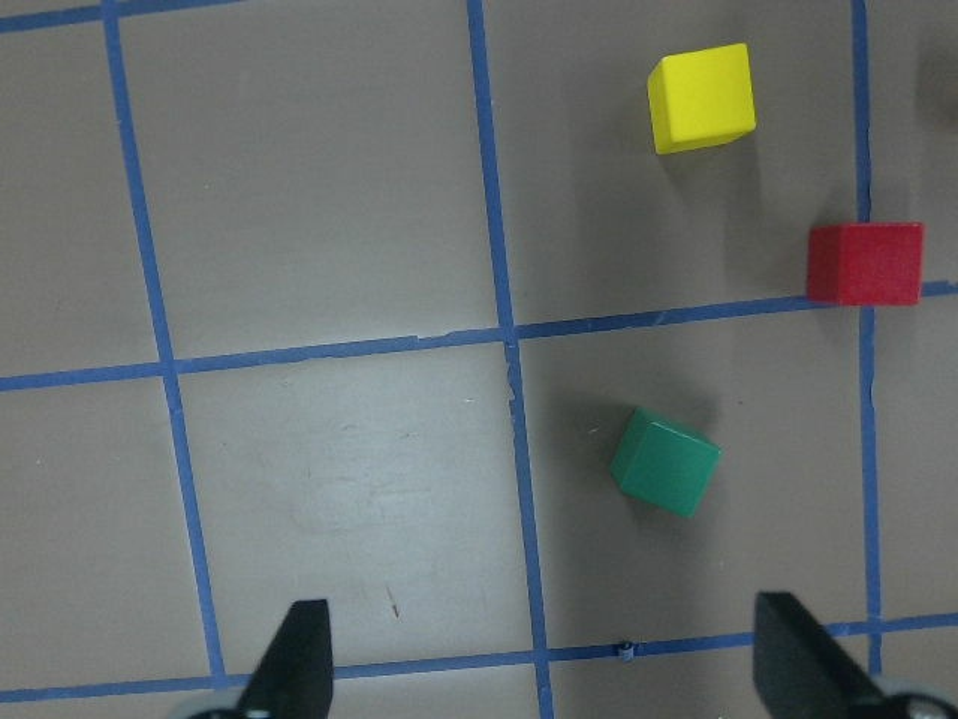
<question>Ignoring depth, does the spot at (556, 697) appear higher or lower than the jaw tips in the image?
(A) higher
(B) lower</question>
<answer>B</answer>
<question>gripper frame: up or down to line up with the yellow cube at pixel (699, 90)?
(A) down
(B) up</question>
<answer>B</answer>
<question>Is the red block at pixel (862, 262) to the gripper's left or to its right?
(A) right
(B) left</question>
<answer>A</answer>
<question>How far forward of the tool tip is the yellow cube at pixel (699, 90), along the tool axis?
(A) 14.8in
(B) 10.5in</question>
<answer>B</answer>
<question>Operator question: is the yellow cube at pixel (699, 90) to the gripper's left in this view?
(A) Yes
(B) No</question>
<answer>B</answer>
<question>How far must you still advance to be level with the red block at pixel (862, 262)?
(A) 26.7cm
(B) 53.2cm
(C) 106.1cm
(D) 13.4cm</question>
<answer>A</answer>
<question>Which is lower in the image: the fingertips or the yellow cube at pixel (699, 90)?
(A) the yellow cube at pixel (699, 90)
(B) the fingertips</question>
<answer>B</answer>
